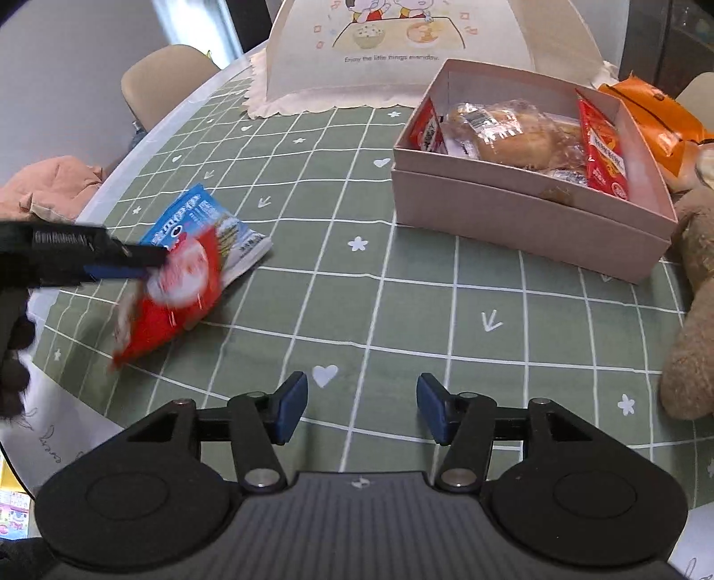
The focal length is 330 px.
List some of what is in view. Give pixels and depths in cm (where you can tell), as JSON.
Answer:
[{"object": "pink box", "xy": [531, 219], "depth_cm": 19.1}, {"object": "plush toy", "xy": [692, 312]}, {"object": "orange bag", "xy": [656, 116]}, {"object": "green checked tablecloth", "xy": [402, 312], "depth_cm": 20.8}, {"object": "blue snack packet", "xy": [201, 223], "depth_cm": 25.4}]

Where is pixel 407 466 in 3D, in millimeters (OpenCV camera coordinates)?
(25, 87, 159)

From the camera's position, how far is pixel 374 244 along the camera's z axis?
24.0 cm

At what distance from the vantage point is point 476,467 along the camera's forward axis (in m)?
0.059

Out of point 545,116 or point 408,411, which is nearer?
point 408,411

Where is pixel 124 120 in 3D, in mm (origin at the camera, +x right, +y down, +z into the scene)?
(-1607, -1224, 1584)

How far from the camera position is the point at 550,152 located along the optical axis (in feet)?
0.706

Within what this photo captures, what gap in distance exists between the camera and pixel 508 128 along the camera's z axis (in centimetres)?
22.1

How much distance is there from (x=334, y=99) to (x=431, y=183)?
0.262m

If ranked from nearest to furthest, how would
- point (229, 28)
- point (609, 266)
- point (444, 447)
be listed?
point (444, 447), point (609, 266), point (229, 28)

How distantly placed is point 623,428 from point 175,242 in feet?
1.166

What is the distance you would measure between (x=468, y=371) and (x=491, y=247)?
0.094 meters

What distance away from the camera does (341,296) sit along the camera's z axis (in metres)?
0.221

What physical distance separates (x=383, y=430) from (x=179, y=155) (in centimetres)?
44.0

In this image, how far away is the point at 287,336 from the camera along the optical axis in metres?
0.211

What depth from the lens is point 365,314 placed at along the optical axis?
0.693ft

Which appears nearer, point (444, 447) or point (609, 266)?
point (444, 447)

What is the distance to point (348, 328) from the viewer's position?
0.682 feet
